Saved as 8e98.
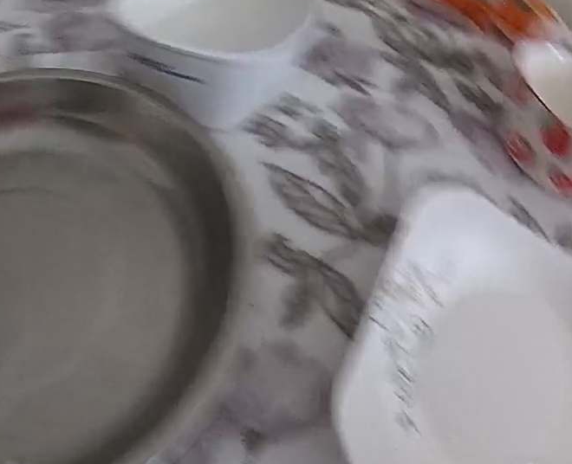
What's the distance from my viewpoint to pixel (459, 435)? 21.7 centimeters
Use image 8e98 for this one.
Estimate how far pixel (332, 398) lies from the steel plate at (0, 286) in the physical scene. 16.2 centimeters
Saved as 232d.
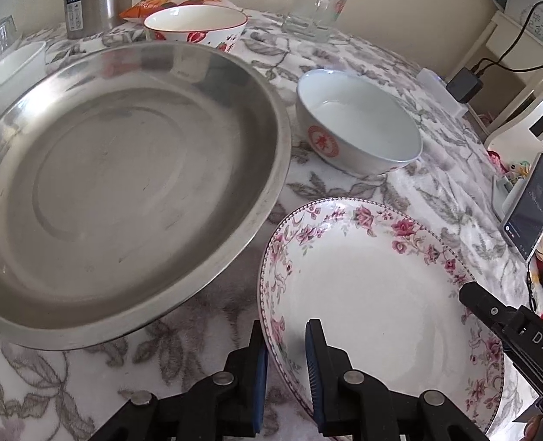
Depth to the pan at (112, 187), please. 14.2 centimeters
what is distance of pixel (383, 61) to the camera 41.3 centimeters
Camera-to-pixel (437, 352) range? 14.3 centimeters
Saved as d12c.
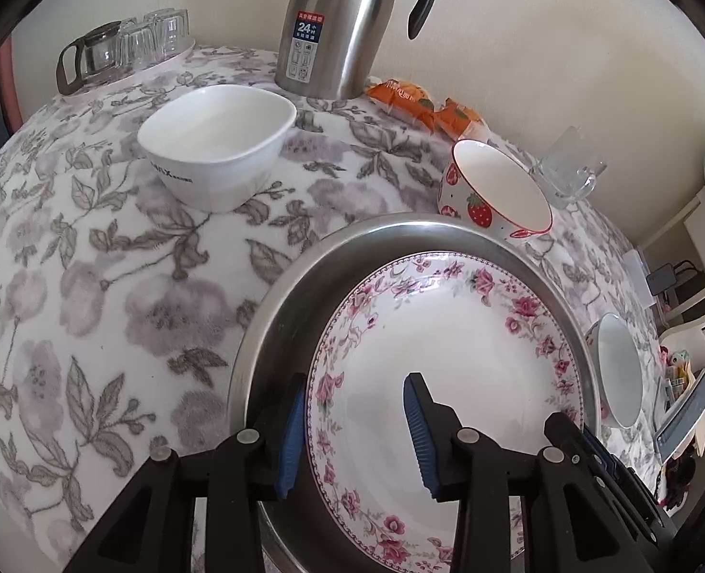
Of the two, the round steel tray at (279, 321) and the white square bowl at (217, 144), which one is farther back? the white square bowl
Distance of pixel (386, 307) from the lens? 15.7 centimeters
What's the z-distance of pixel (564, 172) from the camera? 31.8 centimeters
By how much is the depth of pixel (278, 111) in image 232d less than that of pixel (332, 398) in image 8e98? 7.0 centimeters
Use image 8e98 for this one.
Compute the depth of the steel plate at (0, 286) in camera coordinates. 22.4 centimeters
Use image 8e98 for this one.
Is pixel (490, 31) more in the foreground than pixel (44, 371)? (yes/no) no
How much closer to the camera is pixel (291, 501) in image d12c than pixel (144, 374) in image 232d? 2.8 centimeters
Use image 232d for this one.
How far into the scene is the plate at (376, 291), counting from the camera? 16.4 centimeters
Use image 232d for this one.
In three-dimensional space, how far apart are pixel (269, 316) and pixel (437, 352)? 13.2 centimeters
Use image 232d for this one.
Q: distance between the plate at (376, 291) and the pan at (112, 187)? 18.3 centimeters
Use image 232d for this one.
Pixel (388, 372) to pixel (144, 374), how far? 14.8 centimeters
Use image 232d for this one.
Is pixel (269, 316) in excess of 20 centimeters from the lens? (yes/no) no
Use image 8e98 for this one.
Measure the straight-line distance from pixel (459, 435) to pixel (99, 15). 36.1 centimeters
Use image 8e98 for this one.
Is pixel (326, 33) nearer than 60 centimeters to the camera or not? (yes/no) yes
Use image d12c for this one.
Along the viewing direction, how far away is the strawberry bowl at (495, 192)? 27.2 centimeters
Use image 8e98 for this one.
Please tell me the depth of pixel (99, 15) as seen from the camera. 35.7 centimeters
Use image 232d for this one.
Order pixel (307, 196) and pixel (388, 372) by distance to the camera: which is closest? pixel (388, 372)
